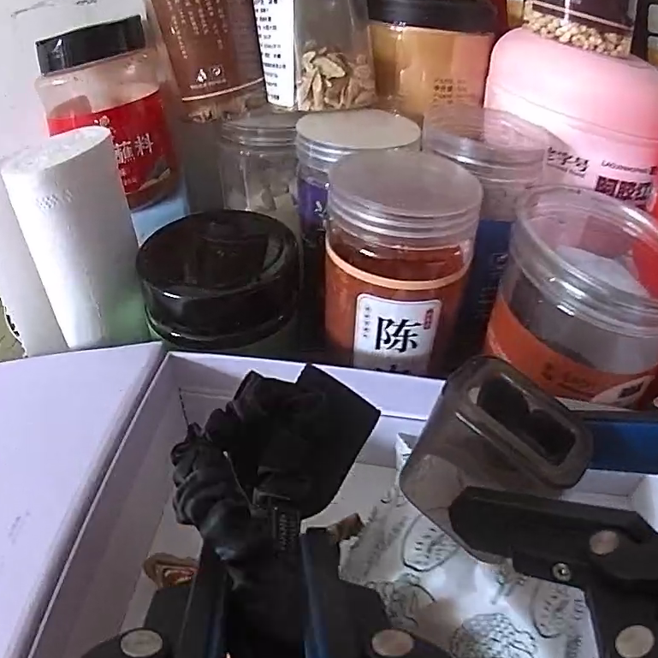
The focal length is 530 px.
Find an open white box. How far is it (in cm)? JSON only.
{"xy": [188, 382], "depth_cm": 24.7}
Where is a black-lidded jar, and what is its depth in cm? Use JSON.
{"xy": [218, 275], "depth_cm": 23.7}
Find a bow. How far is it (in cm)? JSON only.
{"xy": [274, 447], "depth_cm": 12.9}
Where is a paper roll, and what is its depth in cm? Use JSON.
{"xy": [68, 233], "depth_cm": 22.6}
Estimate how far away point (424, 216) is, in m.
0.188
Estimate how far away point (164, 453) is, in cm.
24.6
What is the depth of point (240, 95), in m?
0.273
